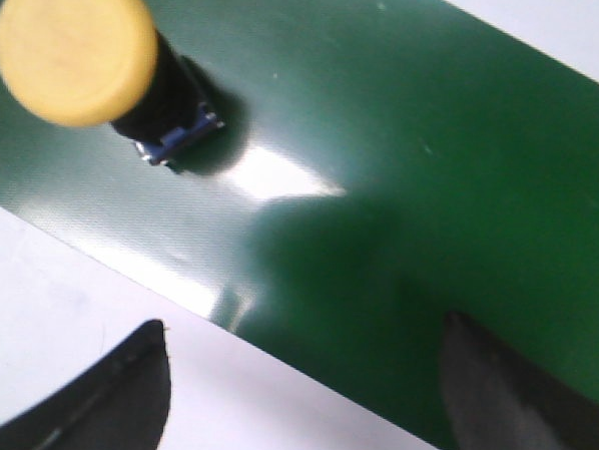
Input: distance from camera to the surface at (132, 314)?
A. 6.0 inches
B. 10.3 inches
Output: B
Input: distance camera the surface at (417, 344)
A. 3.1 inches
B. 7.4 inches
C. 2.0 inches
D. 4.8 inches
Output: B
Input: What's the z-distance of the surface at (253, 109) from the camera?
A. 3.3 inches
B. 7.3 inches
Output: B
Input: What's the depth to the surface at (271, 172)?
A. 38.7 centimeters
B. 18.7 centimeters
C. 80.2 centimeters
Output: B
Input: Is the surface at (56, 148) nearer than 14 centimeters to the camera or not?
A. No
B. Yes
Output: A
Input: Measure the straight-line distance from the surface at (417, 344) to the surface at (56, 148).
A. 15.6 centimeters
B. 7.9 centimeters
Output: A
